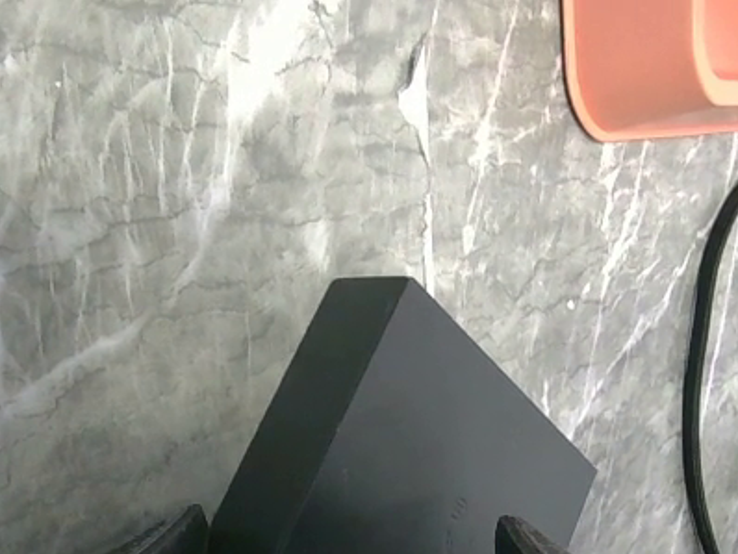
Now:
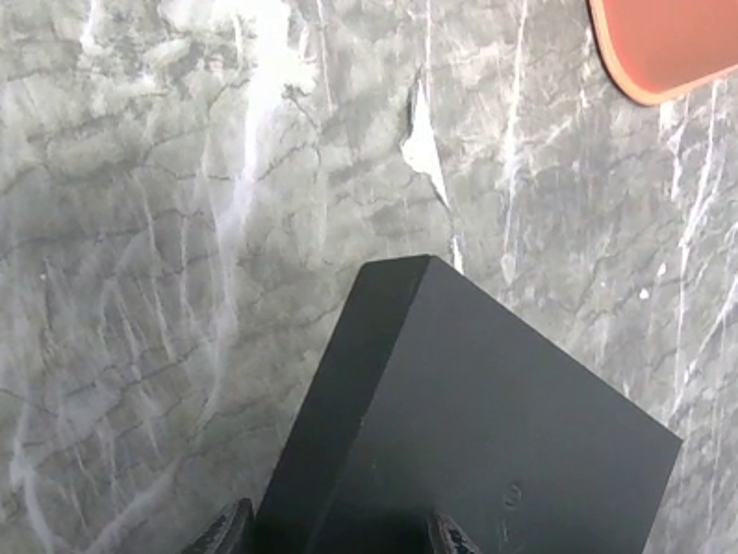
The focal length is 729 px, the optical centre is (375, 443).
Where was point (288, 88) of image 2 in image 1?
[315, 2]
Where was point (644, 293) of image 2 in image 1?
[571, 304]
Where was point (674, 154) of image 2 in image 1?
[608, 191]
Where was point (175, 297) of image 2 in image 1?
[178, 153]
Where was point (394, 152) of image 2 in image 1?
[392, 97]
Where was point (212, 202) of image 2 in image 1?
[229, 77]
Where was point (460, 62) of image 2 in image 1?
[458, 41]
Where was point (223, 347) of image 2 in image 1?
[212, 219]
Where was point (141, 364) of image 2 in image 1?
[133, 206]
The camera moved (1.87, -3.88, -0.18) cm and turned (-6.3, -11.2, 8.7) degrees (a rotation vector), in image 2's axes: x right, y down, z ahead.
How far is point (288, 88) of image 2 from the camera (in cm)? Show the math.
Match in image 1: (315, 2)
Lens distortion: small
With the camera's turn undone = (315, 2) rotated by (6.3, 11.2, -8.7) degrees = (381, -108)
Parallax in y = -108 − 88 = -196 px
Pixels from centre = -108 − 443 = -551 px
Depth = (focal length × move down − pixels from centre × move ahead) ÷ parallax = (729 × (-3.88) − (-551) × (-0.18)) ÷ (-196) = (-2828.52 − 99.18) ÷ (-196) = -2927.7 ÷ (-196) = 14.9 cm
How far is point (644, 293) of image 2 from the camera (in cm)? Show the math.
Match in image 1: (571, 304)
Lens distortion: small
With the camera's turn undone = (571, 304) rotated by (6.3, 11.2, -8.7) degrees = (710, 162)
Parallax in y = 162 − 293 = -131 px
Pixels from centre = 162 − 443 = -281 px
Depth = (focal length × move down − pixels from centre × move ahead) ÷ parallax = (729 × (-3.88) − (-281) × (-0.18)) ÷ (-131) = (-2828.52 − 50.58) ÷ (-131) = -2879.1 ÷ (-131) = 22.0 cm
